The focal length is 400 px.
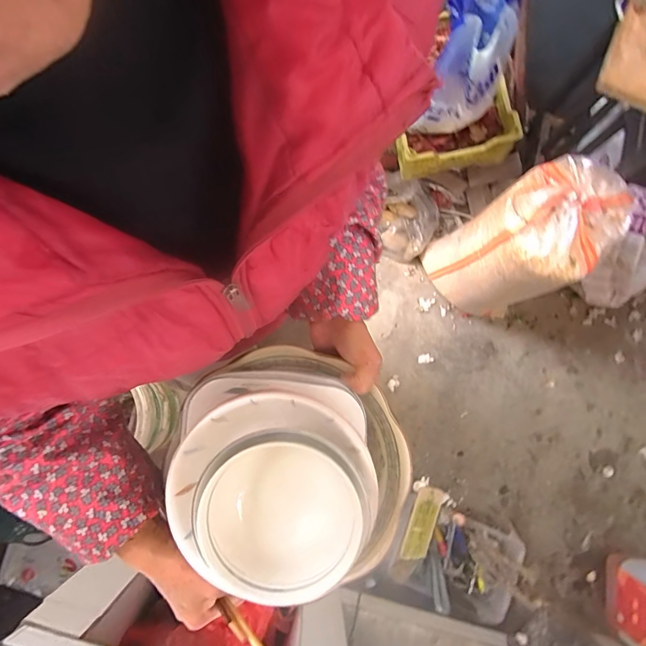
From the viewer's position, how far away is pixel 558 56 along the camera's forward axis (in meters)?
1.224

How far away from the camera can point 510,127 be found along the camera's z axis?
1176 mm

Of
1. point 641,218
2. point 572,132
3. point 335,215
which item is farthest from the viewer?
point 572,132

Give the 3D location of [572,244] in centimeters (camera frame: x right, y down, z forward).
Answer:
(56.6, -17.8, 90.9)

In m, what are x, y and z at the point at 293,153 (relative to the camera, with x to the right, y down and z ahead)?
(-0.012, -0.070, 0.166)

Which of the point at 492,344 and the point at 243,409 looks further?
the point at 492,344

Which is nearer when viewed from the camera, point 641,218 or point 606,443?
point 641,218

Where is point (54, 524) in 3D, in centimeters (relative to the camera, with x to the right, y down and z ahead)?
(-22.7, 17.0, 33.8)

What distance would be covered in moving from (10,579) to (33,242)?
167.4 centimetres

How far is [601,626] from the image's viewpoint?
129.3cm

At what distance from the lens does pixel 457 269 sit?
1.201 meters

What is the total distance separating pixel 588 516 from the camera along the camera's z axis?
1.374m

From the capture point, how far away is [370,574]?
1.316 metres

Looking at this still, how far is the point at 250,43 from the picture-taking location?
0.470 feet

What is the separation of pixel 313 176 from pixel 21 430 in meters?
0.325

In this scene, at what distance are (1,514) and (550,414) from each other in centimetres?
180.6

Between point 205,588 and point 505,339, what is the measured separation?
4.519 ft

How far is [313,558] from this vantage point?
1.120 ft

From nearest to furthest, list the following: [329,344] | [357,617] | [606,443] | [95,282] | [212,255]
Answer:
1. [95,282]
2. [212,255]
3. [329,344]
4. [357,617]
5. [606,443]

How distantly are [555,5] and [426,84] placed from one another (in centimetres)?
146.0

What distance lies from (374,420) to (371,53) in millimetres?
352

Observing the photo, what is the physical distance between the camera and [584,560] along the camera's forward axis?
1.349 metres

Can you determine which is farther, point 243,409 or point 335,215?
point 243,409
